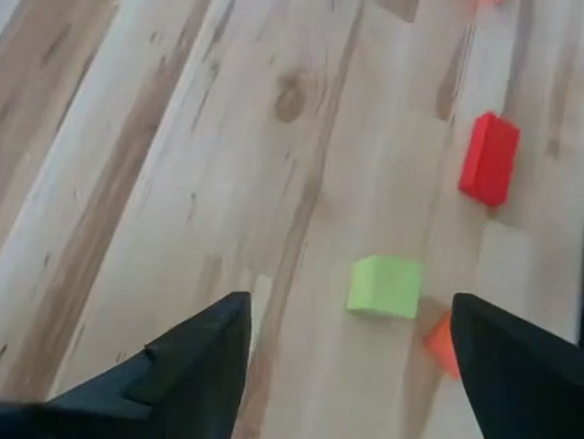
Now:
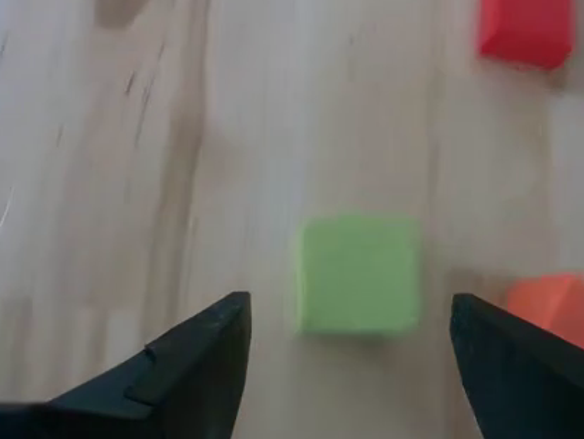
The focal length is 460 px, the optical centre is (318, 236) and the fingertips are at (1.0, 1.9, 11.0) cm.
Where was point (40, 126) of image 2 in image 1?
[237, 166]
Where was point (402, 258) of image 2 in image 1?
[411, 284]
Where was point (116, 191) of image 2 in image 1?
[271, 212]
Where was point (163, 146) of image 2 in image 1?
[299, 193]
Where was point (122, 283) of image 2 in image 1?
[267, 261]
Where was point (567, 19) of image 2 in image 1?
[506, 187]
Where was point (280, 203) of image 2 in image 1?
[352, 240]
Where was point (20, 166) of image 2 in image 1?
[225, 185]
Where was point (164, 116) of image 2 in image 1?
[302, 177]
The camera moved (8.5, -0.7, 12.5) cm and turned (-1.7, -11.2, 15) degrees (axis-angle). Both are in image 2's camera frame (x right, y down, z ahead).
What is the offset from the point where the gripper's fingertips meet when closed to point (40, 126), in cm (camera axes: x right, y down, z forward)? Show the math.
Match in image 1: (237, 166)
Lens distortion: small
With the camera's turn undone = (237, 166) rotated by (1.7, 11.2, -15) degrees = (310, 165)
Shift in x = 310 − 40 = 270 px
Pixels from centre = 310 − 318 = -8 px
Depth = (focal length × move right − pixels from centre × move ahead) ÷ shift = (460 × 8.5 − (-8) × 12.5) ÷ 270 = (3910 − (-100)) ÷ 270 = 4010 ÷ 270 = 14.9 cm
Right of the camera = (x − centre x) × depth ÷ focal length = (40 − 318) × 14.9 ÷ 460 = -9.0 cm
Down from the camera = (y − centre y) × depth ÷ focal length = (126 − 236) × 14.9 ÷ 460 = -3.6 cm
Offset = (right, down, depth) − fingertips = (-9.0, -3.6, 14.9) − (1.0, 1.9, 11.0) = (-10.0, -5.5, 3.9) cm
Would closing now pinch that exact spot? no
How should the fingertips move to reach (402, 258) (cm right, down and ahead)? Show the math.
Match in image 1: (411, 284)
Lens distortion: small
With the camera's turn undone = (411, 284) rotated by (1.7, 11.2, -15) degrees = (517, 233)
Shift in x = 517 − 402 = 115 px
Pixels from centre = 517 − 318 = 199 px
Depth = (focal length × move right − pixels from centre × move ahead) ÷ shift = (460 × 8.5 − 199 × 12.5) ÷ 115 = (3910 − 2487.5) ÷ 115 = 1422.5 ÷ 115 = 12.4 cm
Right of the camera = (x − centre x) × depth ÷ focal length = (402 − 318) × 12.4 ÷ 460 = 2.3 cm
Down from the camera = (y − centre y) × depth ÷ focal length = (258 − 236) × 12.4 ÷ 460 = 0.6 cm
Offset = (right, down, depth) − fingertips = (2.3, 0.6, 12.4) − (1.0, 1.9, 11.0) = (1.3, -1.3, 1.4) cm
Would closing now pinch that exact spot? no
